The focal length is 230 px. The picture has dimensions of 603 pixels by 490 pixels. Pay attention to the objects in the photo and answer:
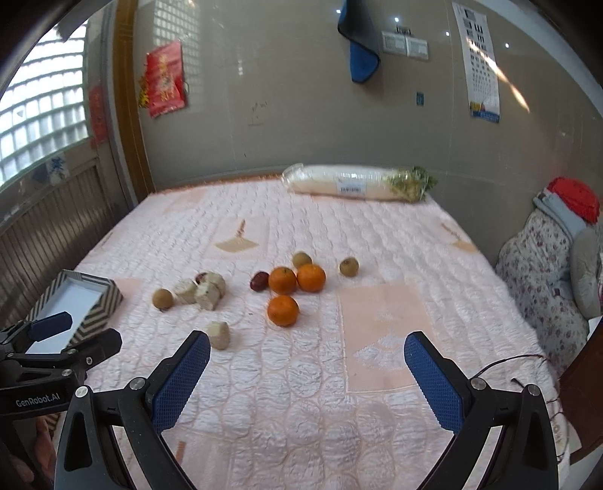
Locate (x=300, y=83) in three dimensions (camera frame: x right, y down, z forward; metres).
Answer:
(-0.009, -0.587, 0.567)

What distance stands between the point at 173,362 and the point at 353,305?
21.2 centimetres

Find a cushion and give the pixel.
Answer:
(554, 256)

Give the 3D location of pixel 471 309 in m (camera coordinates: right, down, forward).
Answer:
(0.210, 0.052, 0.231)

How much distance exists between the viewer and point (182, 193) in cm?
60.3

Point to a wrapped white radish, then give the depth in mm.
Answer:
(354, 185), 451 mm

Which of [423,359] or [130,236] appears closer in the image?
[423,359]

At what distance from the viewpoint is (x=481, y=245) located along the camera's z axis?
3.031ft

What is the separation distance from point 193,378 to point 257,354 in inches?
5.22

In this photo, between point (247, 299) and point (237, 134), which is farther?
point (237, 134)

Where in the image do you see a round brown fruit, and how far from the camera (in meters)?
[162,298], 0.252 meters

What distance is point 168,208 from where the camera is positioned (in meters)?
0.528

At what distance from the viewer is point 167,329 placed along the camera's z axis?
0.776 feet

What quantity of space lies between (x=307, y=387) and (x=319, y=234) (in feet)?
0.827

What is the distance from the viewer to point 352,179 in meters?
0.449

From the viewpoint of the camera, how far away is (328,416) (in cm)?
16.3

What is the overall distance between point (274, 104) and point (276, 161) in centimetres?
20.4

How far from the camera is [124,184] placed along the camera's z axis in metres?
0.635

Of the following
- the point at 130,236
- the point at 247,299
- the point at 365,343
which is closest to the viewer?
the point at 365,343

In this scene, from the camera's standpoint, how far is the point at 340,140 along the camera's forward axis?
69.1 centimetres
